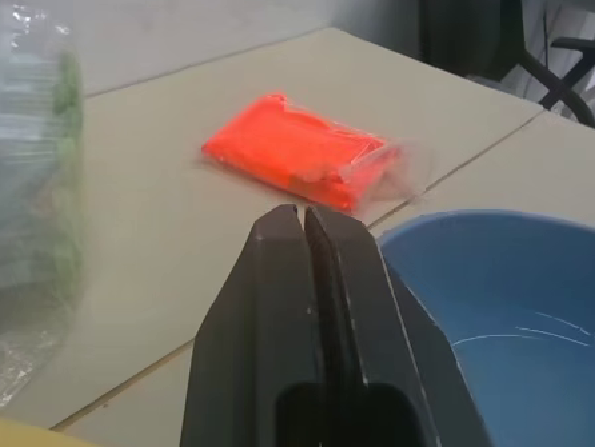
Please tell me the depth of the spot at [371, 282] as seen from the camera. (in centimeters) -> The spot at [371, 282] sits about 7.0 centimeters away.
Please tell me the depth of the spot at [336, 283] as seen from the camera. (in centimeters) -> The spot at [336, 283] sits about 6.9 centimeters away.
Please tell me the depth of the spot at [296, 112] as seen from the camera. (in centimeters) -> The spot at [296, 112] sits about 59.0 centimeters away.
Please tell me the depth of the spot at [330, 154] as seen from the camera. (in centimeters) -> The spot at [330, 154] sits about 52.6 centimeters away.
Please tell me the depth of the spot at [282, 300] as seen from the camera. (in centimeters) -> The spot at [282, 300] sits about 6.6 centimeters away.
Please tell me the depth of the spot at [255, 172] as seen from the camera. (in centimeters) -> The spot at [255, 172] sits about 51.4 centimeters away.
